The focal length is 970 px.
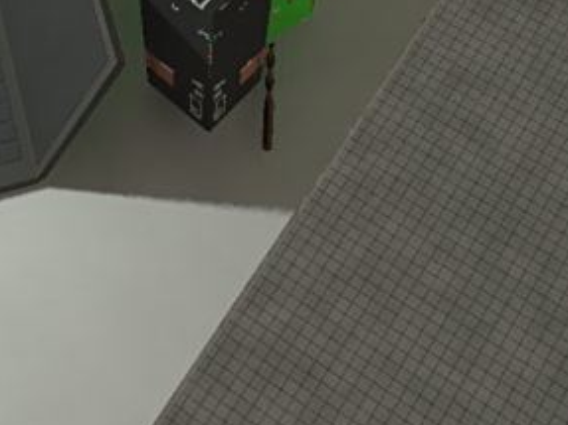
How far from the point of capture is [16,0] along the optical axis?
799mm

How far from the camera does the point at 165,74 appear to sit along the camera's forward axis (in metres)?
0.798

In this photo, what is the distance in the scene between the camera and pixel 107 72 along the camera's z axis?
66.4 cm

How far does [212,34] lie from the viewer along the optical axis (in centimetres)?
66.9
